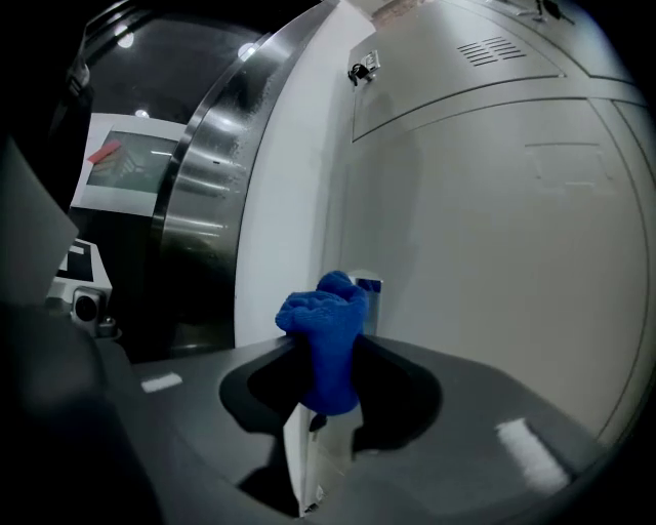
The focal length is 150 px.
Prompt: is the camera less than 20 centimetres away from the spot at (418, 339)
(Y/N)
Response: Y

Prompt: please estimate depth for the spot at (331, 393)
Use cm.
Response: About 8.8 centimetres.

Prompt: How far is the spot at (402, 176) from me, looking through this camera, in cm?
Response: Estimated at 12.4 centimetres.

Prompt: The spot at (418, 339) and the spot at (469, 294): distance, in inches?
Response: About 1.9 inches.

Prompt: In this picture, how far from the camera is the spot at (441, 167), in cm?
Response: Somewhere near 9.7 centimetres.

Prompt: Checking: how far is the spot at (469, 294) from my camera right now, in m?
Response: Close to 0.078 metres.

